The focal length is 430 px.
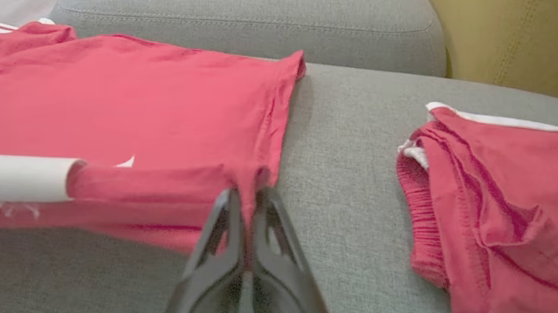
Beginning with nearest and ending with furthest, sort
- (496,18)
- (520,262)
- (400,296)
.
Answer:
(520,262) < (400,296) < (496,18)

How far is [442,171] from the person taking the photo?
21.7 centimetres

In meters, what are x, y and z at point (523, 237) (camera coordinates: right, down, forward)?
(0.094, 0.031, 0.171)

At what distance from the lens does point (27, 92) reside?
27.8cm

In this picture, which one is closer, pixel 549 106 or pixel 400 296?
pixel 400 296

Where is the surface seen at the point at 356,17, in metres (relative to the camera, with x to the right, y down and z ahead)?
(0.098, -0.179, 0.564)

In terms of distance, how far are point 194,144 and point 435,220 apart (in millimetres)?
130

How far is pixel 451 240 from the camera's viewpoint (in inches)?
7.65

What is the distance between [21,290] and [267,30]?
44.4cm

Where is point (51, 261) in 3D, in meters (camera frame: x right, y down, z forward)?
(-0.106, 0.049, 0.191)

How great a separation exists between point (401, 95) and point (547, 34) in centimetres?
23.6

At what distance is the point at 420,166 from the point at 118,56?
0.250 m

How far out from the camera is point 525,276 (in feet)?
0.561

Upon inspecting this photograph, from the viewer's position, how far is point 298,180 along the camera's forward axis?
0.251 metres

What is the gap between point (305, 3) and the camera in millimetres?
566

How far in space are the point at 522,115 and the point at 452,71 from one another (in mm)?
263

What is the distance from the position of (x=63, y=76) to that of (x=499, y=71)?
470 mm

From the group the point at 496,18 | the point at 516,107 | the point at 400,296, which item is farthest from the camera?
the point at 496,18

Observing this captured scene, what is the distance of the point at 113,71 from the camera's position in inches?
12.50

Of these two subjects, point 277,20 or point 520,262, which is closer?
point 520,262

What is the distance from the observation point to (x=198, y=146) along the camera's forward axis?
0.235m

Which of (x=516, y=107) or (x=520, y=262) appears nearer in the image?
(x=520, y=262)

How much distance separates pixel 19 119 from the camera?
246mm
